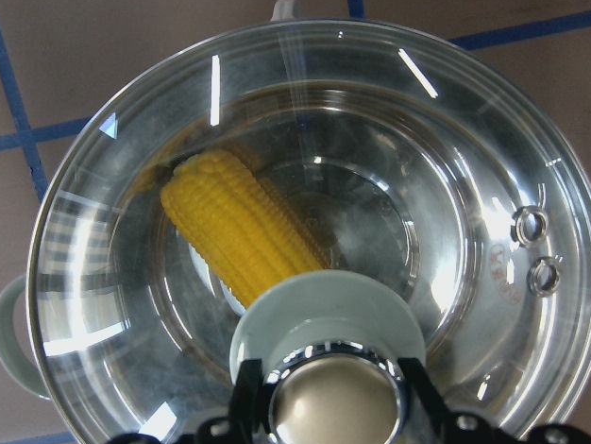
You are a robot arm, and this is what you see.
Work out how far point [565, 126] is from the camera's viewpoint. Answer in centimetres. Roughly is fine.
30 centimetres
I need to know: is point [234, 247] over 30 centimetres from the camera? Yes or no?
no
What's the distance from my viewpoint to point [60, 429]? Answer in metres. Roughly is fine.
0.36 metres
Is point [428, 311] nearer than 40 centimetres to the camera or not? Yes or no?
yes
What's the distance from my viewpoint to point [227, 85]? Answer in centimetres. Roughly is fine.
18 centimetres
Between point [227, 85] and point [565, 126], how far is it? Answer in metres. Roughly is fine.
0.25 metres
